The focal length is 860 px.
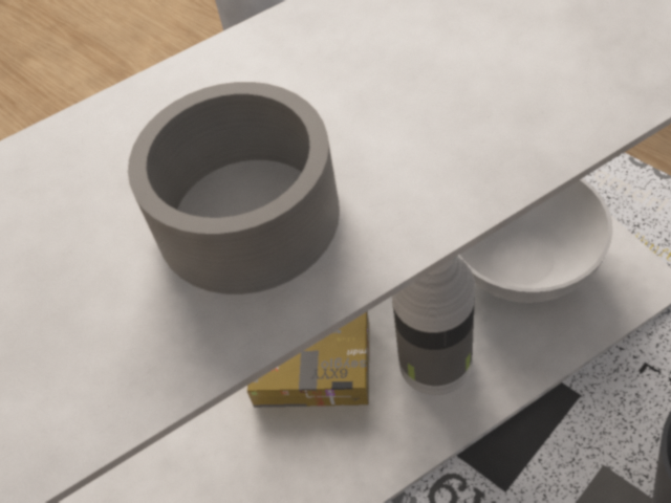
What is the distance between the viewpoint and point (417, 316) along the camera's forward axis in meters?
0.550

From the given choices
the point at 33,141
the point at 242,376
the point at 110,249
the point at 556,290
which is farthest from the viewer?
the point at 556,290

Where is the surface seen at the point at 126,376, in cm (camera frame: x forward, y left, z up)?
(38.8, 9.4, -5.6)

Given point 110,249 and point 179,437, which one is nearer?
point 110,249

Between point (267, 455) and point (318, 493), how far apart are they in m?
0.047

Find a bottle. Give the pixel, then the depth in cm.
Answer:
[436,328], 55.6 cm

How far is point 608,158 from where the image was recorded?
43.5 cm

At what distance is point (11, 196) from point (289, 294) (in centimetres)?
16.8

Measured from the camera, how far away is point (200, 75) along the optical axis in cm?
50.0

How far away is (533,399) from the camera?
0.626 meters

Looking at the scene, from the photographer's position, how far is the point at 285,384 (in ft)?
2.042

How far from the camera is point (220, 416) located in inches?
25.34

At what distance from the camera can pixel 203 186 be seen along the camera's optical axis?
1.476 feet

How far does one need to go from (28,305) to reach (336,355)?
0.869 feet

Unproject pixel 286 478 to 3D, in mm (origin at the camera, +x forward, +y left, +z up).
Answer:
(610, 34, -160)

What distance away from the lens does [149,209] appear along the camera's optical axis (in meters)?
0.381

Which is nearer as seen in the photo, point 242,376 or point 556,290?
point 242,376

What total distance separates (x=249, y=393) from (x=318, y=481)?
0.262 feet
